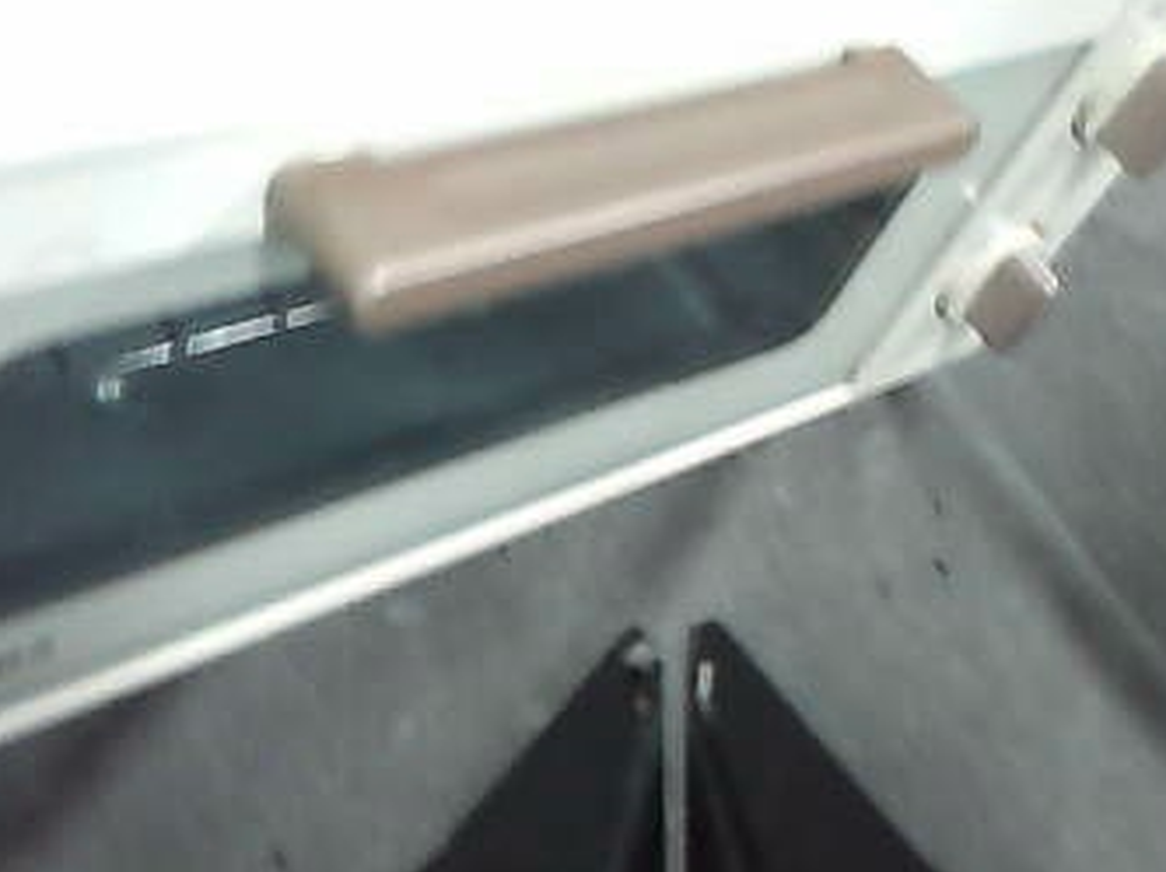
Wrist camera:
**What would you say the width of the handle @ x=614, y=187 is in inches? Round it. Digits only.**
1

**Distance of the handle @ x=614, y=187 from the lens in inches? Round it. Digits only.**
10

